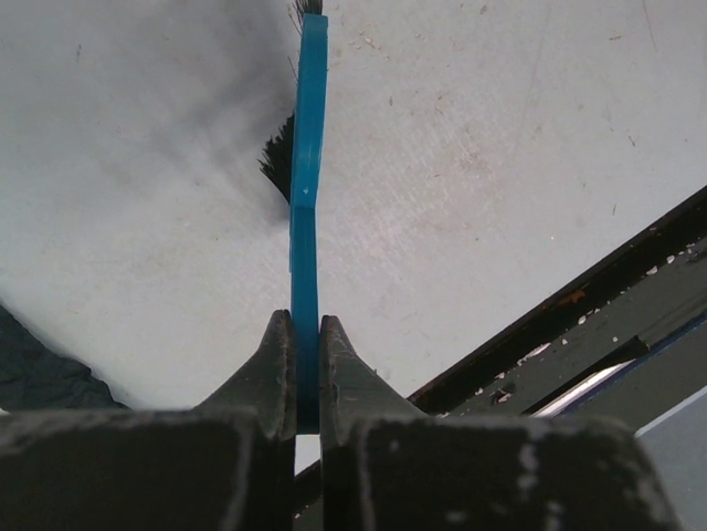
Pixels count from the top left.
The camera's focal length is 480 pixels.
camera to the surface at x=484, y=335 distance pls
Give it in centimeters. Its depth is about 30.7 cm.
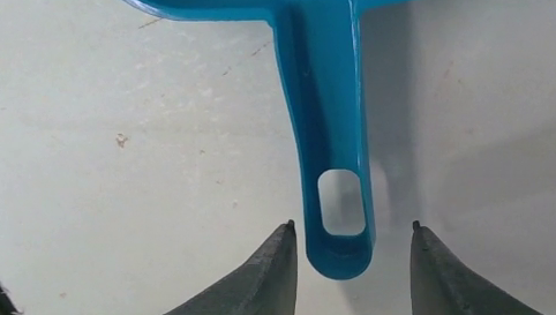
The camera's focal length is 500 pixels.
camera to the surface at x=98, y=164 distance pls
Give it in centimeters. Its depth is about 17.3 cm.
